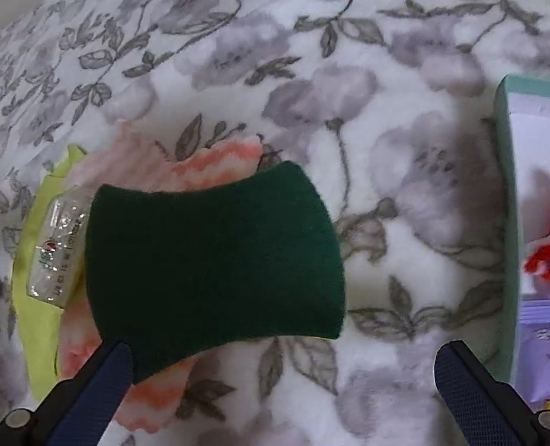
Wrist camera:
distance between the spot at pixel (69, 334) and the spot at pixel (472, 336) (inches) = 7.0
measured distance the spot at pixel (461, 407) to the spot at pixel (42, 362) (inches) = 9.1
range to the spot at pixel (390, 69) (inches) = 7.6
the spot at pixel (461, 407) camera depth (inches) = 3.3
